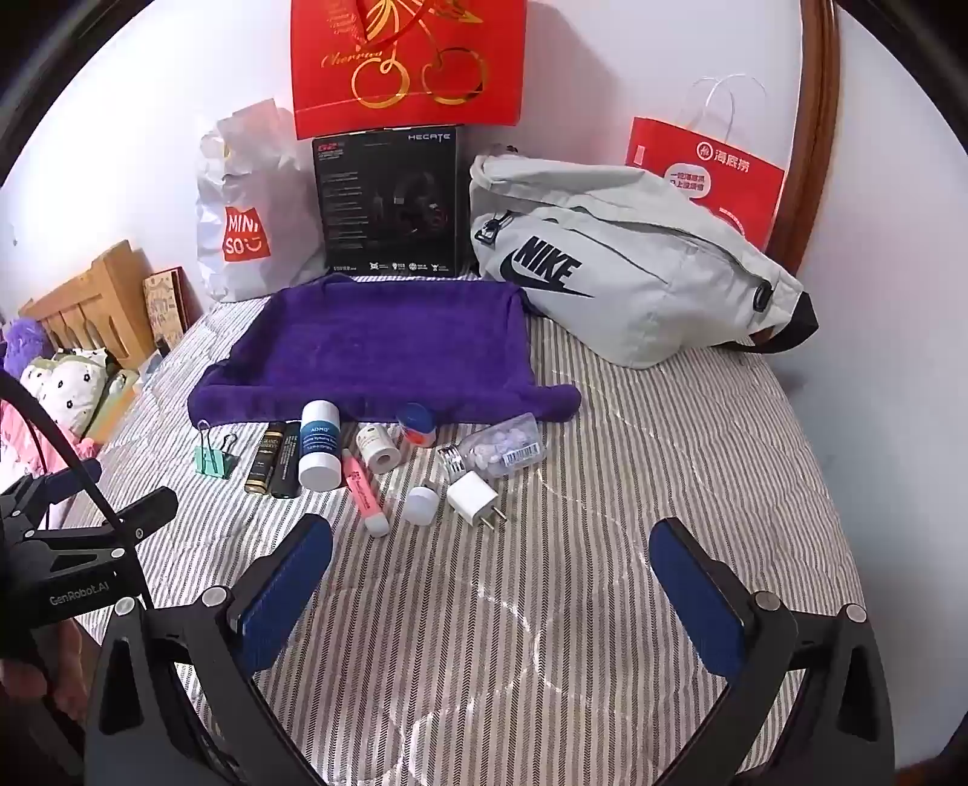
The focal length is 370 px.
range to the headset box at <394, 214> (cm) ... 46.4
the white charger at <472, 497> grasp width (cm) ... 2.9
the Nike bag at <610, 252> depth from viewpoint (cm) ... 34.8
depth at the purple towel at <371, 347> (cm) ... 40.4
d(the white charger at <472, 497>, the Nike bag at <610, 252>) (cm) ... 27.9
